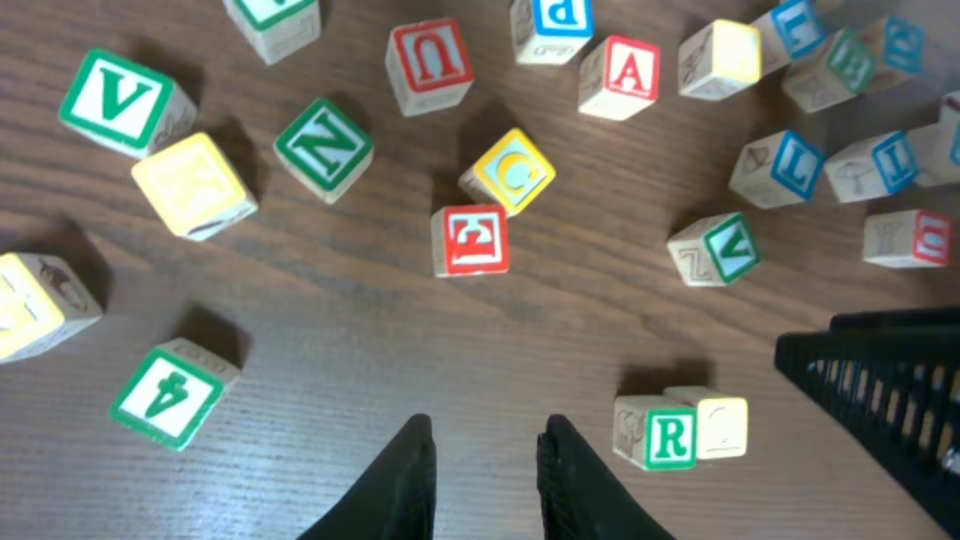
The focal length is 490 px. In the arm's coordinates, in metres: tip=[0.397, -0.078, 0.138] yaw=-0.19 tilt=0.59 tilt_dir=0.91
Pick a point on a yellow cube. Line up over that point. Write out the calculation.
Yellow cube: at (504, 180)
Where the gripper would land: (392, 357)
Gap right in the image: about 0.044 m
Gap up in the image: about 0.082 m
Image right, in the arm's axes = (cos(yaw), sin(yaw)) = (cos(-0.19), sin(-0.19)) = (0.982, -0.189)
Image up, in the arm's axes = (-sin(yaw), cos(yaw)) = (0.189, 0.982)
Move = gap right * image right + gap up * image up = 0.044 * (0.982, -0.189) + 0.082 * (0.189, 0.982) = (0.059, 0.072) m
New position = tip + move = (0.397, -0.078) + (0.059, 0.072) = (0.456, -0.006) m
Distance to move = sqrt(0.059^2 + 0.072^2) = 0.093 m
Lined up before moving (within 0.02 m)? 0.093 >= 0.02, so no
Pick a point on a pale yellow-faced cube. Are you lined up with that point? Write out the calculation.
Pale yellow-faced cube: at (188, 180)
Where the gripper would land: (392, 357)
Gap right in the image: about -0.082 m
Gap up in the image: about 0.073 m
Image right, in the arm's axes = (cos(yaw), sin(yaw)) = (cos(-0.19), sin(-0.19)) = (0.982, -0.189)
Image up, in the arm's axes = (-sin(yaw), cos(yaw)) = (0.189, 0.982)
Move = gap right * image right + gap up * image up = -0.082 * (0.982, -0.189) + 0.073 * (0.189, 0.982) = (-0.067, 0.087) m
New position = tip + move = (0.397, -0.078) + (-0.067, 0.087) = (0.330, 0.009) m
Distance to move = sqrt((-0.067)^2 + 0.087^2) = 0.110 m
Lined up (within 0.02 m)? 0.110 >= 0.02, so no
